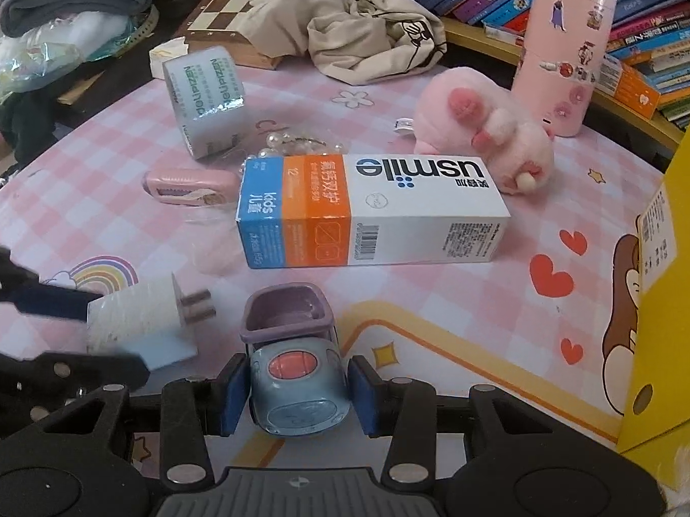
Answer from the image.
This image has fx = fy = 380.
Exceeds 10 centimetres in width: the cardboard box seen at <335, 210>?
No.
Camera distance of the pink sticker-covered cylinder seen at <569, 27> in centimetres?
Roughly 20.8 centimetres.
Could you estimate how far the beige cloth seen at <324, 2> is from the camera in centimetres?
Roughly 32.0 centimetres.
Checking: how far is the cardboard box seen at <335, 210> from the beige cloth seen at <324, 2> in centimetres?
Roughly 28.6 centimetres.
